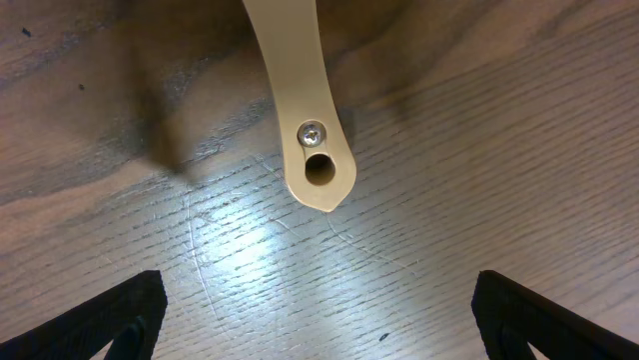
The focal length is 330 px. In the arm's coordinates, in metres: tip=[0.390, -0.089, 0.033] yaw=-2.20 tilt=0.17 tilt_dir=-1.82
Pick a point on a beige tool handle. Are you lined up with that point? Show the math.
Beige tool handle: pixel (320, 170)
Going straight down, the gripper lands at: (300, 225)
Gap right in the image ≈ 0.007 m
Gap up in the image ≈ 0.028 m
Image right, in the arm's axes = (cos(yaw), sin(yaw)) = (cos(-2.20), sin(-2.20)) = (-0.589, -0.808)
Image up, in the arm's axes = (-sin(yaw), cos(yaw)) = (0.808, -0.589)
Move = gap right · image right + gap up · image up = 0.007 · (-0.589, -0.808) + 0.028 · (0.808, -0.589) = (0.019, -0.022) m
New position = tip + move = (0.390, -0.089) + (0.019, -0.022) = (0.409, -0.111) m
Distance to move = √(0.019² + (-0.022)²) = 0.029 m
Lined up (within 0.02 m)? 0.029 ≥ 0.02, so no
